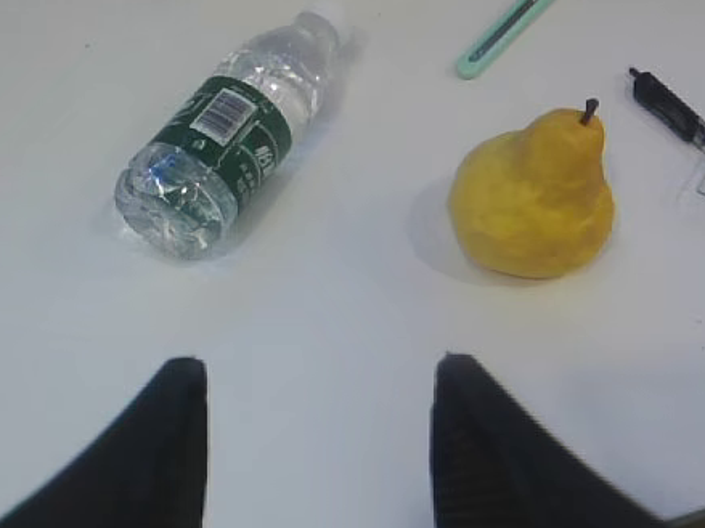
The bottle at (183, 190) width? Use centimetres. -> 6 centimetres
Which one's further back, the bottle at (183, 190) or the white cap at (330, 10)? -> The white cap
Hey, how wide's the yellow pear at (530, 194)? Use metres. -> 0.07 metres
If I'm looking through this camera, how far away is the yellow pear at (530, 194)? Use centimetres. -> 35 centimetres
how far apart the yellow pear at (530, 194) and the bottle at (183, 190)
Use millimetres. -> 161 millimetres
